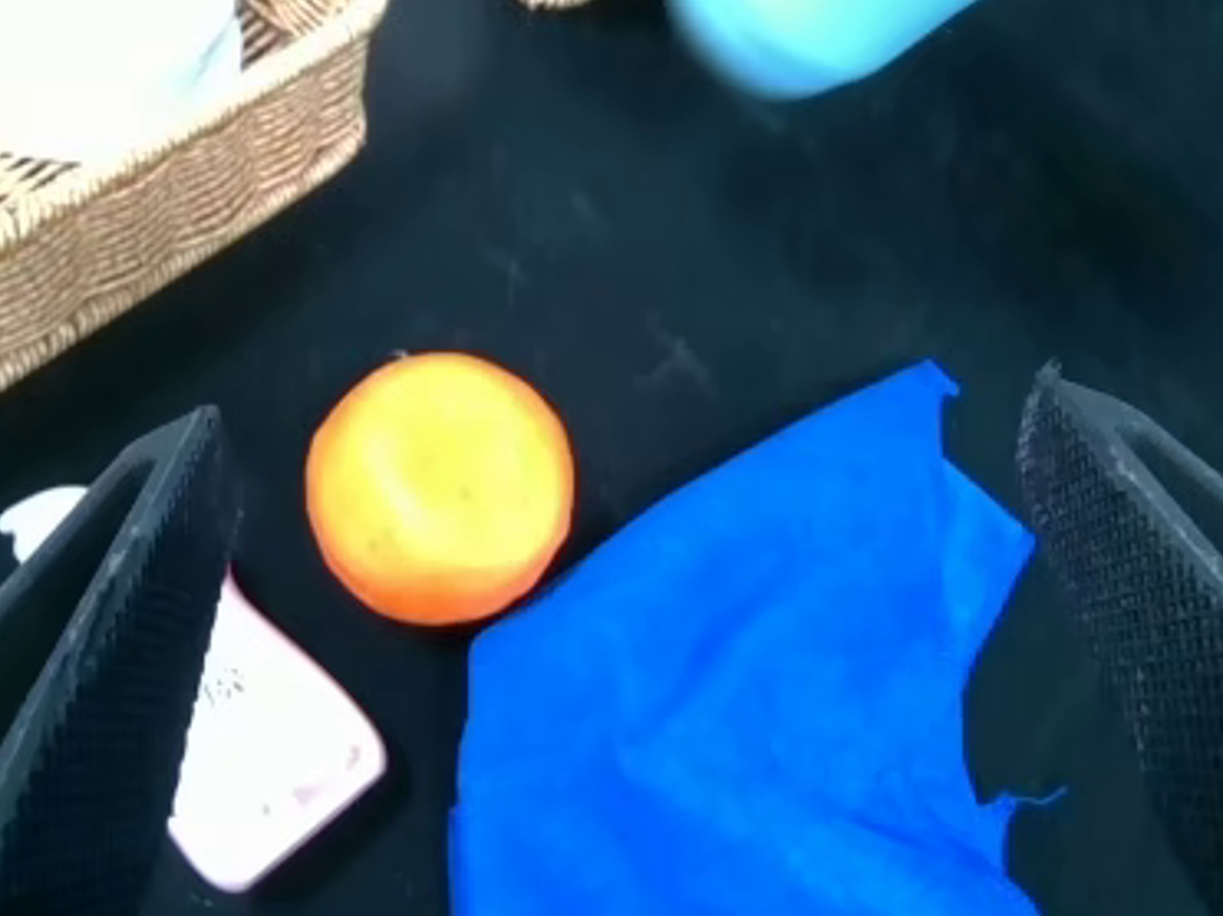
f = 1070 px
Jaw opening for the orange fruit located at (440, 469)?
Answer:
70 millimetres.
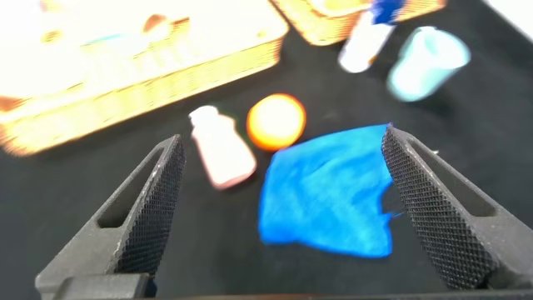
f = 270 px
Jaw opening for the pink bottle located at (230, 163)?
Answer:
56 millimetres.
